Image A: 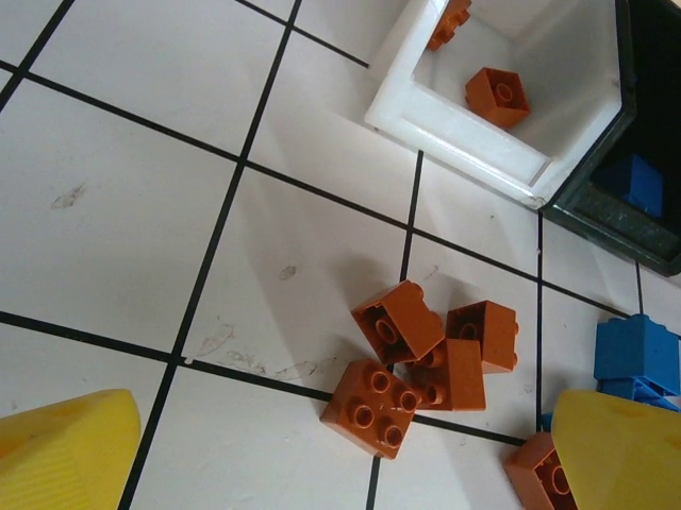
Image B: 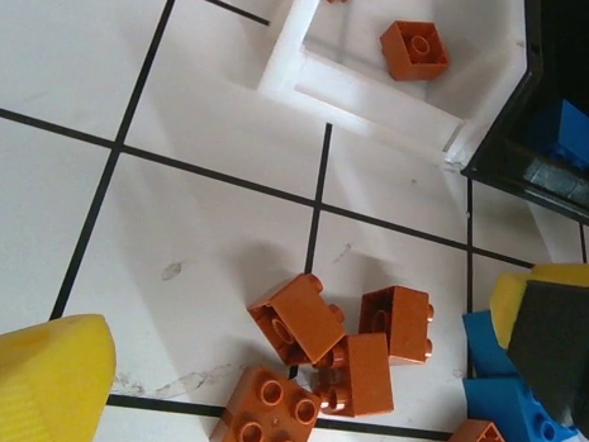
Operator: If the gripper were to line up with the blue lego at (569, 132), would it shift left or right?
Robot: right
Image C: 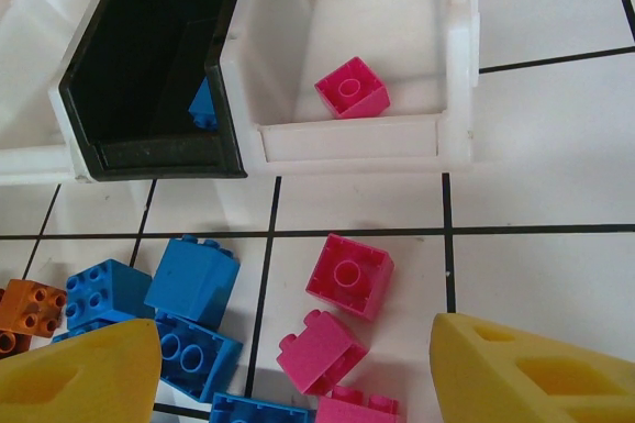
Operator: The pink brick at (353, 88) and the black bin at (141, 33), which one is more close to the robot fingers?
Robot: pink brick
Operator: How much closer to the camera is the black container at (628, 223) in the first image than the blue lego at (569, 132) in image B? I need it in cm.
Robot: 6.6
